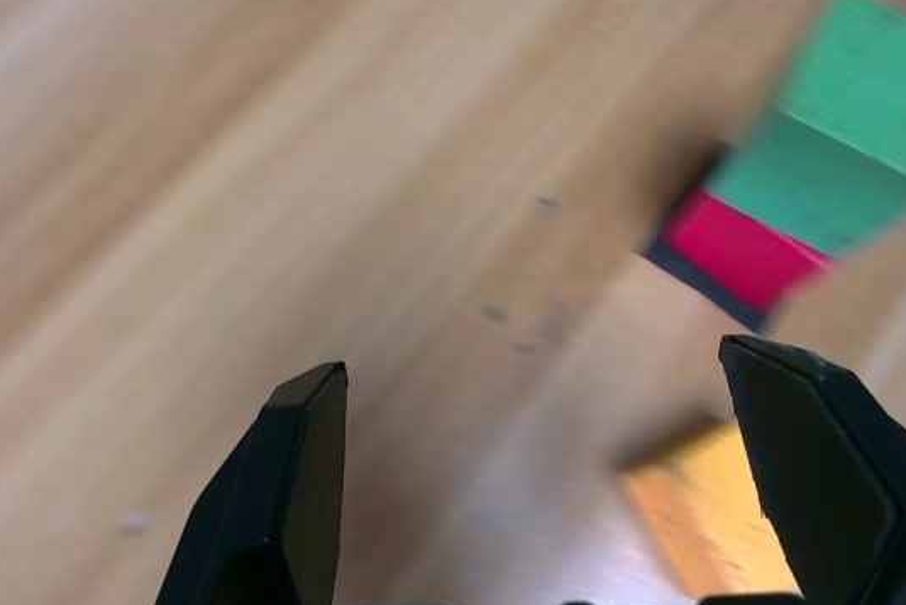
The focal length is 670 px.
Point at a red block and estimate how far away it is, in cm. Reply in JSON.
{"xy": [756, 261], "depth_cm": 19.5}
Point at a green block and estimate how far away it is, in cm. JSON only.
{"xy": [866, 129], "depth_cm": 14.6}
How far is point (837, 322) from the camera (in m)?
0.220
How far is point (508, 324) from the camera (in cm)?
21.5
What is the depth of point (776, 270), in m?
0.192
